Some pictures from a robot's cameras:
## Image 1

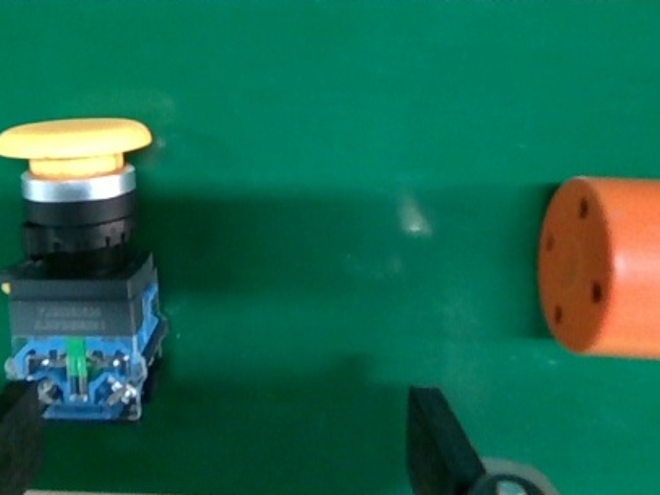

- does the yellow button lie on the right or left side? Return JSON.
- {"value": "left"}
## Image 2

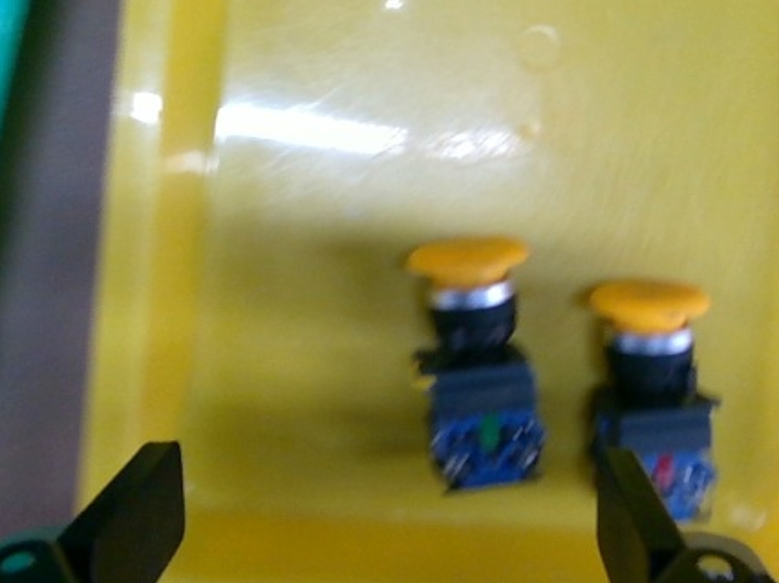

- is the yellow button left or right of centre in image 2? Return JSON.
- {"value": "right"}
